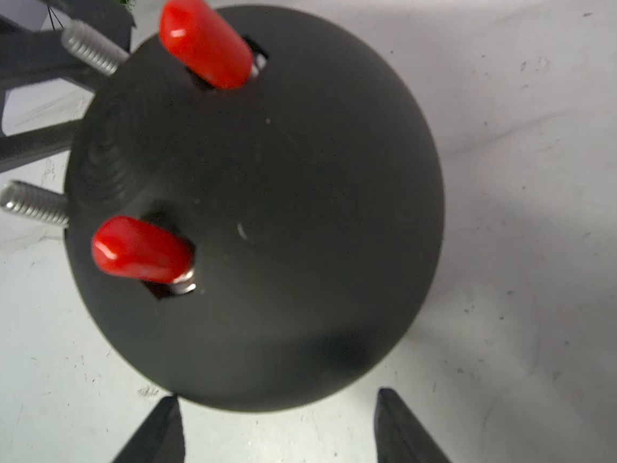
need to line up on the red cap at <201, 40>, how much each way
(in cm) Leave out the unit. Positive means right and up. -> (-1.5, 8.3)
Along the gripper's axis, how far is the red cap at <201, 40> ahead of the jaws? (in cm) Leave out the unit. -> 1.5
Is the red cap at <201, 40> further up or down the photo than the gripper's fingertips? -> up
